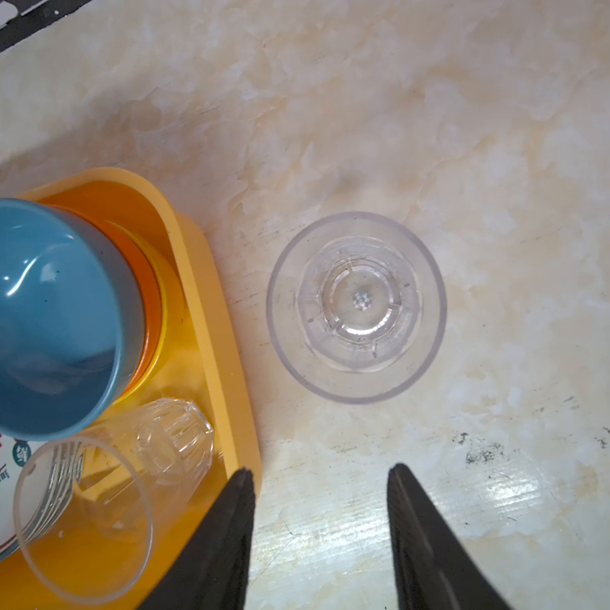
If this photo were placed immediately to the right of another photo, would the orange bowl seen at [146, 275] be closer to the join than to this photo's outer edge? yes
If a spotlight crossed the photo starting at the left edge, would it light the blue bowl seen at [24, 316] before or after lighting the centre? before
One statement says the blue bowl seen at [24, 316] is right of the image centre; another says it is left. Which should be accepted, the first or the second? the second
